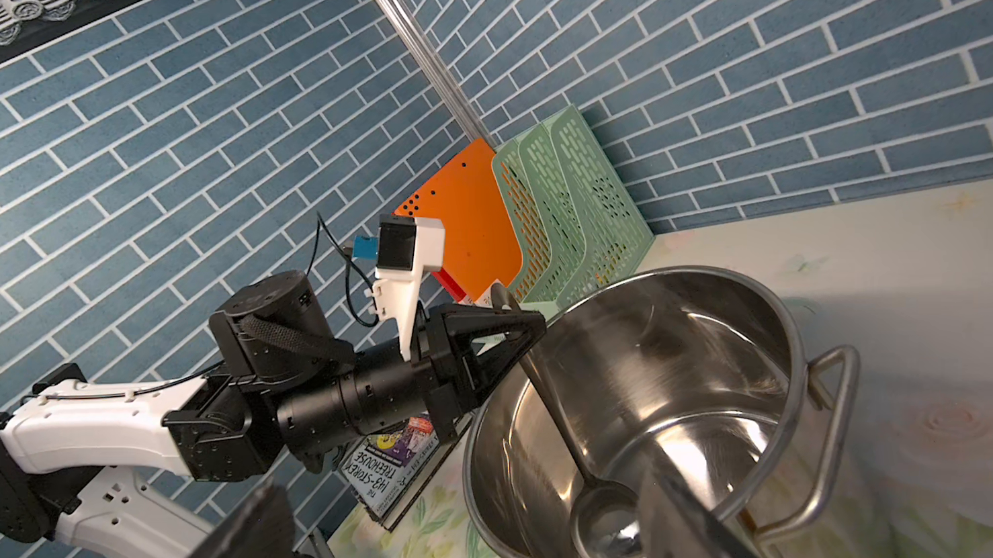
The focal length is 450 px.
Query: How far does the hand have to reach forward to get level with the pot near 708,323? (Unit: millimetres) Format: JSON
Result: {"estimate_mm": 269}
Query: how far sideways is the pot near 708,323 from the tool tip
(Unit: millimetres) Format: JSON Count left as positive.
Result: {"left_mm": -225}
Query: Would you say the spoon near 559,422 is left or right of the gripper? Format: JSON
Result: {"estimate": "right"}
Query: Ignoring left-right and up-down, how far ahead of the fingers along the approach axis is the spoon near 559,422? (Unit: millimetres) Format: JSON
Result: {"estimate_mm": 248}
